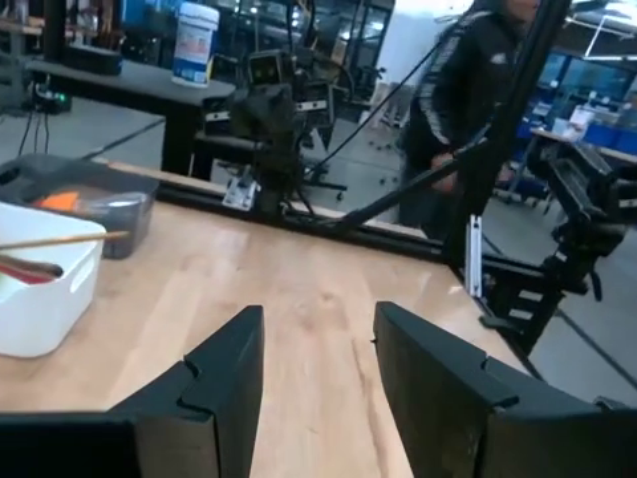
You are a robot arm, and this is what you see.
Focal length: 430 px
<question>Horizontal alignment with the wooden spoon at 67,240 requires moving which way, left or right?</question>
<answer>Left.</answer>
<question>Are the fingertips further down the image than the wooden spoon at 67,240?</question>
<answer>Yes.</answer>
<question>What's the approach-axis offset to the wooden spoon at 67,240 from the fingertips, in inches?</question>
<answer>12.2 inches.</answer>
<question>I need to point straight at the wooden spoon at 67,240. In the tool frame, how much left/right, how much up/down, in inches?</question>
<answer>Left by 8.7 inches / down by 3.5 inches.</answer>
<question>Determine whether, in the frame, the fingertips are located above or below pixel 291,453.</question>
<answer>Above.</answer>
